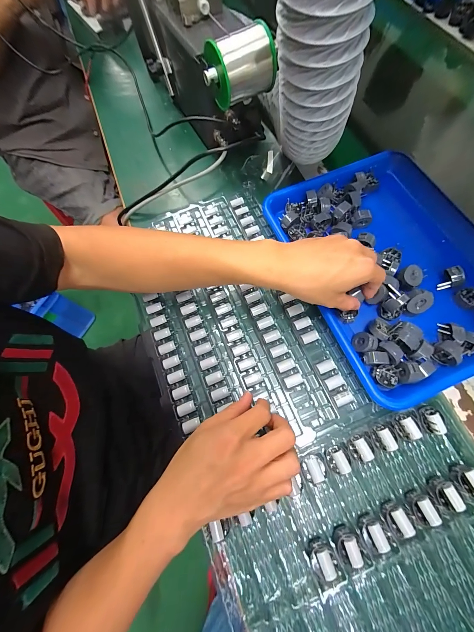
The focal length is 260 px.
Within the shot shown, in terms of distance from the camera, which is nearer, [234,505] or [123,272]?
[234,505]

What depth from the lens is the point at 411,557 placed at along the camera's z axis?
9.85 inches

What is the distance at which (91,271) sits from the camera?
27.8cm

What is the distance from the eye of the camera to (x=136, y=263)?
0.872 feet

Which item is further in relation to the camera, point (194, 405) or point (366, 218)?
point (366, 218)

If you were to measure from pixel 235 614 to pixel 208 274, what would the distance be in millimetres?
327

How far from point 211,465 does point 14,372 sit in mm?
226

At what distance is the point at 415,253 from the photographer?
0.392 metres

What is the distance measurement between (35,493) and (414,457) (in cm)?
38.5

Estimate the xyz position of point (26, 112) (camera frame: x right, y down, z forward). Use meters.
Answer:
(-0.564, -0.545, 0.686)

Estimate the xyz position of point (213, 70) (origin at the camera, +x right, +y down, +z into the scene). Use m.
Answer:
(-0.029, -0.307, 0.320)

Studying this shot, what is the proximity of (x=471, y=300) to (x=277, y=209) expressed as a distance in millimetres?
283

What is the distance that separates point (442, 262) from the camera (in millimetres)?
373

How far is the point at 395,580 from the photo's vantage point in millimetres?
245

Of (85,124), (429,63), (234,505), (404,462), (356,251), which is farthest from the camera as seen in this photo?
(429,63)

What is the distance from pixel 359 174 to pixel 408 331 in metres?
0.252

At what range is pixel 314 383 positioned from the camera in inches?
11.89

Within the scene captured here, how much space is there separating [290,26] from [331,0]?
1.48 inches

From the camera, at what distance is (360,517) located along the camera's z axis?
26.2 cm

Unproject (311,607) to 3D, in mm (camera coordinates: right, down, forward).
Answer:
(71, 275, 242)

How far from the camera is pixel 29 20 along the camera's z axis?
0.612m

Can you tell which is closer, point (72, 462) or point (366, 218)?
point (72, 462)

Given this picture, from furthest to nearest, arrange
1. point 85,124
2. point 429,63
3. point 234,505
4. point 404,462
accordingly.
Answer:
point 429,63 > point 85,124 > point 404,462 > point 234,505
